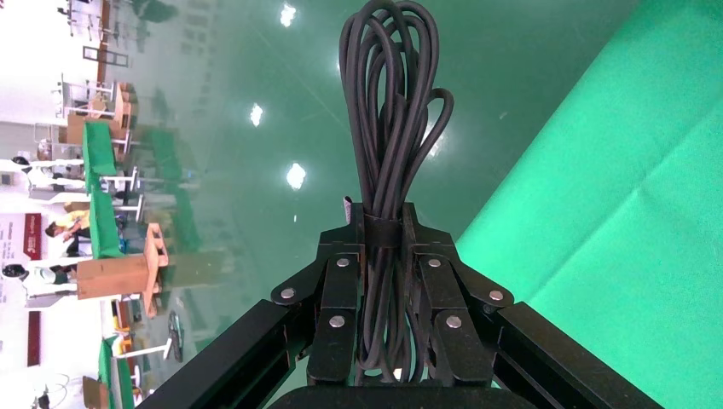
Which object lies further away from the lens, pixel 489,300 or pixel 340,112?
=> pixel 340,112
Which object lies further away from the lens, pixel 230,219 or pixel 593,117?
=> pixel 230,219
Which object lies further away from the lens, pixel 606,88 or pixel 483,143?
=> pixel 483,143
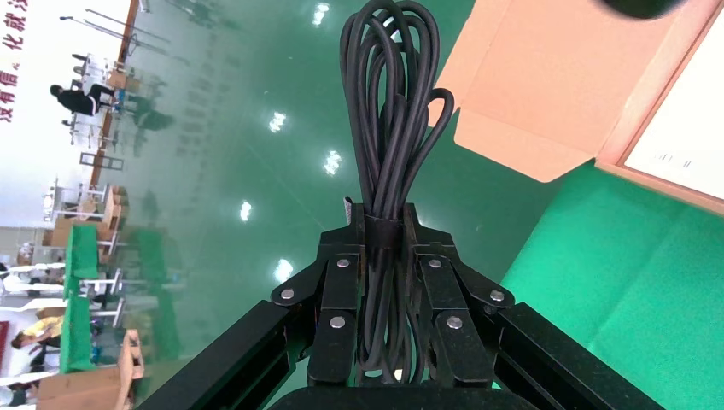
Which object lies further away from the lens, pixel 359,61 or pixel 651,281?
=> pixel 651,281
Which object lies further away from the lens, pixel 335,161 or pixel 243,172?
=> pixel 243,172
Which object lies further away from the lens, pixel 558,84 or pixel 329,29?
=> pixel 329,29
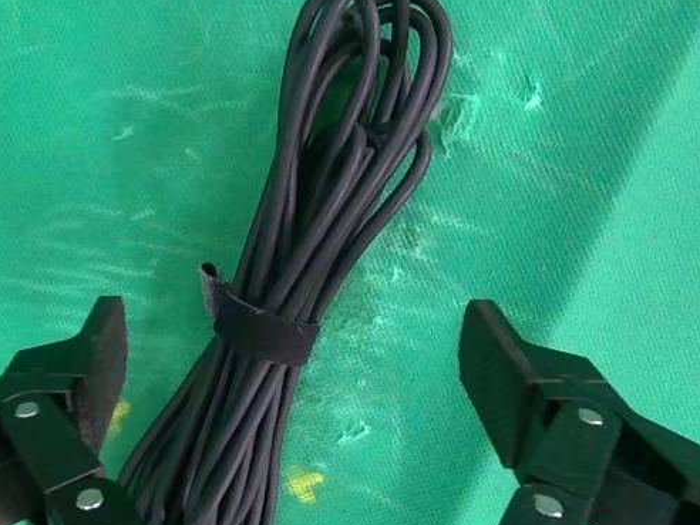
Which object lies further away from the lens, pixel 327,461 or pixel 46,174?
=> pixel 327,461
